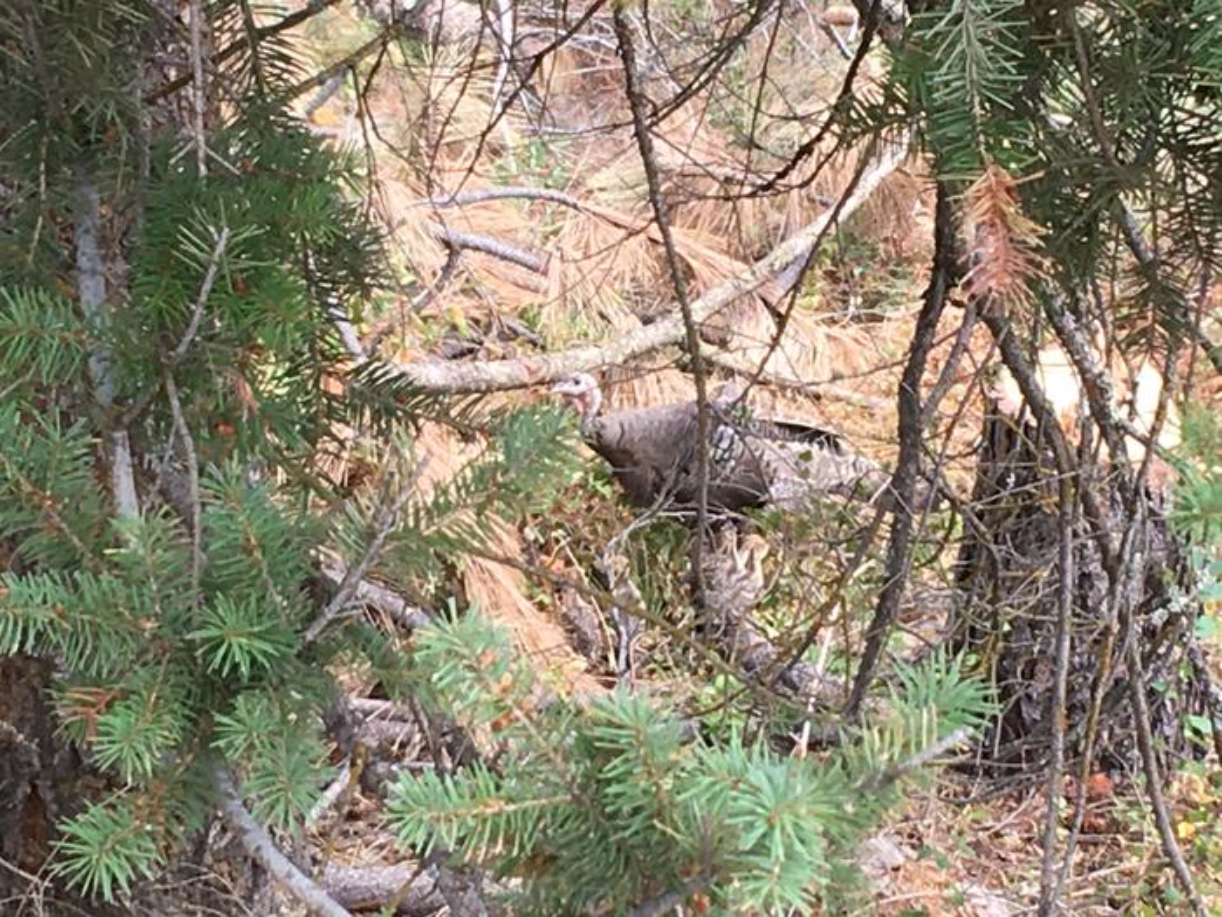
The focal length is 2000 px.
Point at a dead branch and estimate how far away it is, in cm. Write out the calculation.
Position in the image: (908, 451)
Edge pixels: (851, 718), (945, 189)
Apparent size = √((945 - 851)² + (718 - 189)²) = 537 px
Real size ≈ 76.2 cm
Depth = focal length × real size / apparent size = 2000 × 76.2 / 537 = 283.8 cm
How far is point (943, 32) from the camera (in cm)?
192.6
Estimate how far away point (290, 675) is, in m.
1.97
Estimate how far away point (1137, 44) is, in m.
2.04
